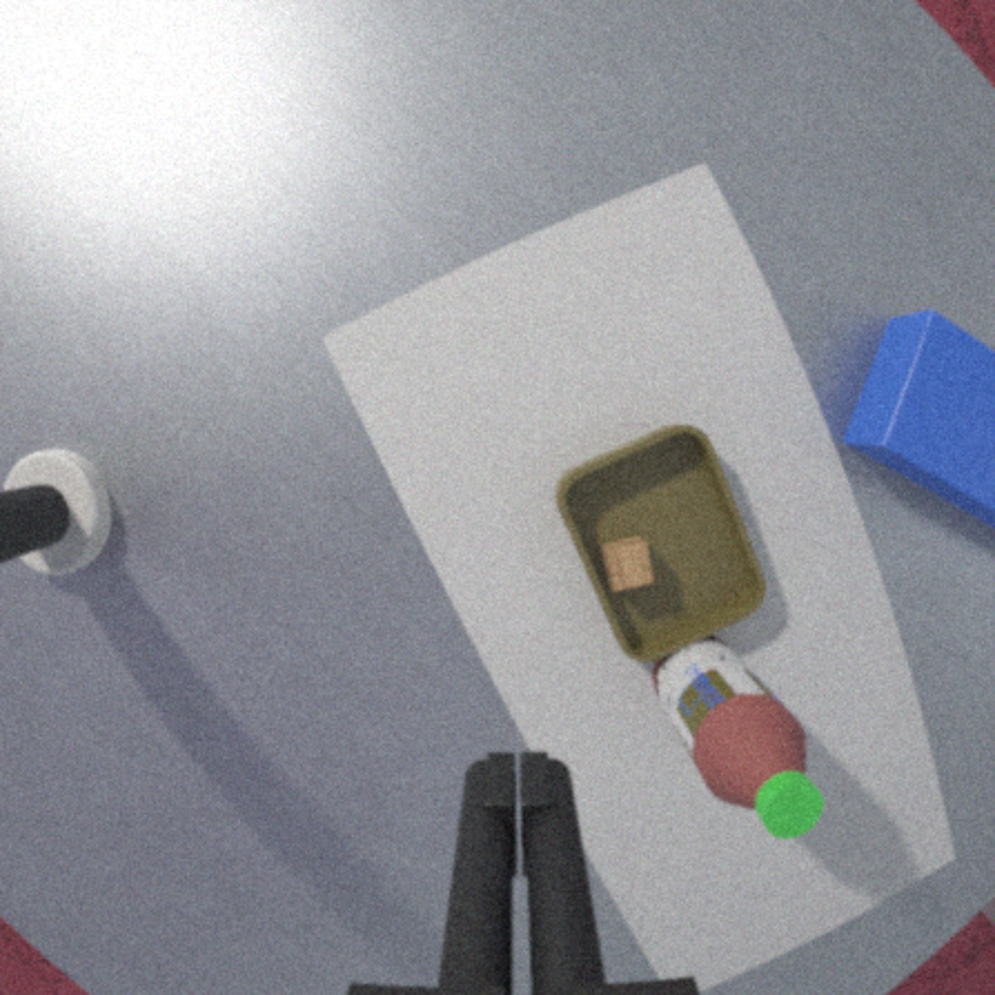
**Question:** For the tool to point directly at the box at pixel (969, 437), does it move up or down in the camera picture?
**Answer:** Up.

**Question:** If the gripper moves 43 cm in the direction it points, is it still short of the box at pixel (969, 437), or not? Yes or no?
**Answer:** No.

**Question:** Please give the horizontal and the vertical move that line up the jaws with the tray at pixel (680, 533).
**Answer:** Right by 11 cm / up by 2 cm.

**Question:** Looking at this frame, how far are the fingertips from the block at pixel (628, 564)?
**Answer:** 28 cm.

**Question:** In which direction and by how much should the end effector translate sideways to align with the bottle at pixel (740, 735)?
**Answer:** Right by 11 cm.

**Question:** Robot self-check: advance 20 cm in gripper direction; still short of the tray at pixel (680, 533)? Yes or no?
**Answer:** Yes.

